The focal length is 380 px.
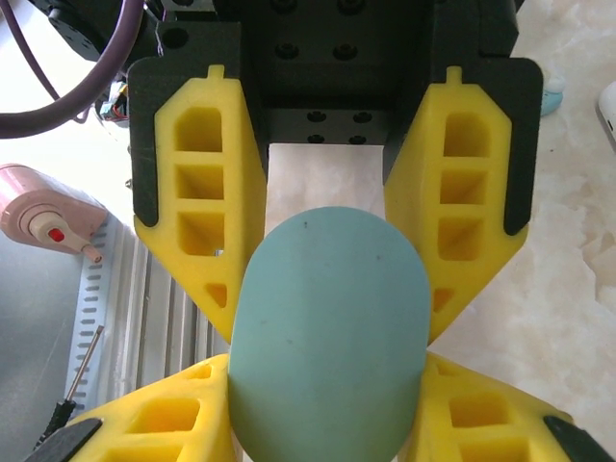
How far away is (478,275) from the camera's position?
85 mm

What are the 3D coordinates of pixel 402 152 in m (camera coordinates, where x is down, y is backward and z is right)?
(-0.023, -0.104, 0.026)

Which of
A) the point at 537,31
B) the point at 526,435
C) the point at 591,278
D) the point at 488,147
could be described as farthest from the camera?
the point at 537,31

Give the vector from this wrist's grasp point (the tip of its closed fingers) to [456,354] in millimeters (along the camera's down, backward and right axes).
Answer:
(46, -163, 101)

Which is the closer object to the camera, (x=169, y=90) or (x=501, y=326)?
(x=169, y=90)

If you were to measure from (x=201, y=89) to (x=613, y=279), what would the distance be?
0.901 ft

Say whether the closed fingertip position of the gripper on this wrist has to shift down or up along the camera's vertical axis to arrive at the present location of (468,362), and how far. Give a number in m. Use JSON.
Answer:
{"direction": "down", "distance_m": 0.050}

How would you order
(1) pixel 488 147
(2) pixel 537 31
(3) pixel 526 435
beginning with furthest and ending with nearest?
(2) pixel 537 31 → (1) pixel 488 147 → (3) pixel 526 435

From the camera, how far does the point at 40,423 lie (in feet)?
1.161

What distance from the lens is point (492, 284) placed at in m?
0.261

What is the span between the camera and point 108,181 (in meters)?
0.405

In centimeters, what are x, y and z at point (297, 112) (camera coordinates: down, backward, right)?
(-4.0, -12.4, -0.3)

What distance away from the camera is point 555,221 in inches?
10.17

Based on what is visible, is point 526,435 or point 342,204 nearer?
point 526,435

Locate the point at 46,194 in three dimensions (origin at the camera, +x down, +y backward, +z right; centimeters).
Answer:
(-3.5, -32.6, -22.8)

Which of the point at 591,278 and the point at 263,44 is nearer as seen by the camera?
the point at 263,44

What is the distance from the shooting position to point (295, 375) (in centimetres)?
7.4

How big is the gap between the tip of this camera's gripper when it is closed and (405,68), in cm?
8.6

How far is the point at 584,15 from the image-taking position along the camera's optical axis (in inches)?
11.34

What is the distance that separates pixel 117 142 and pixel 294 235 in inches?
16.11

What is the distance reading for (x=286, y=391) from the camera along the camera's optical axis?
0.074m

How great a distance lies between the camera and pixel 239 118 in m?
0.085

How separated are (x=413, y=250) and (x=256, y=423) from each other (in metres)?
0.044

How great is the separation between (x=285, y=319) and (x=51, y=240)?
0.329 meters

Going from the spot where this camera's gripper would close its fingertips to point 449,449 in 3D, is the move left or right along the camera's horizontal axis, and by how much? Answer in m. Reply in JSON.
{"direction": "right", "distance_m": 0.021}

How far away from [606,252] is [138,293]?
37.2 cm

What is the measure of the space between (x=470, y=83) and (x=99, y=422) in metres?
0.097
